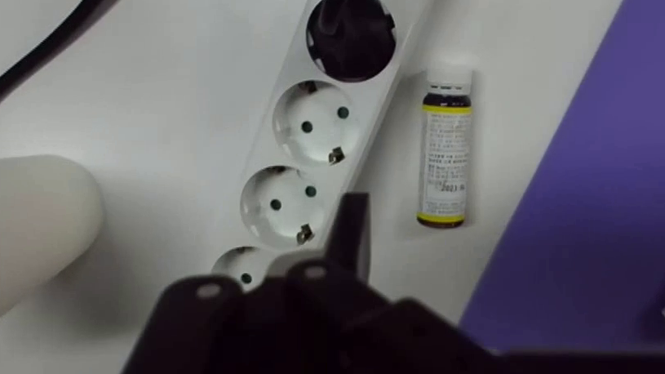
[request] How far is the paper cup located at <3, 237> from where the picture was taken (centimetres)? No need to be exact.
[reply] 25 centimetres or so.
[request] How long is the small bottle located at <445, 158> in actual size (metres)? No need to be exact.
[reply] I'd put the small bottle located at <445, 158> at 0.08 metres.
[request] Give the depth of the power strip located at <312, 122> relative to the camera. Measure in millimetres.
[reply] Maybe 289 millimetres.
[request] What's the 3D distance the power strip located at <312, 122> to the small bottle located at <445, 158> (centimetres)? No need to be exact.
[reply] Best guess: 7 centimetres.
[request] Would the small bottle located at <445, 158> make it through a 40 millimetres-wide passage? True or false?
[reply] True.
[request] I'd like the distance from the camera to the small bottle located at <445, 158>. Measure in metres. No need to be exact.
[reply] Looks like 0.29 metres.
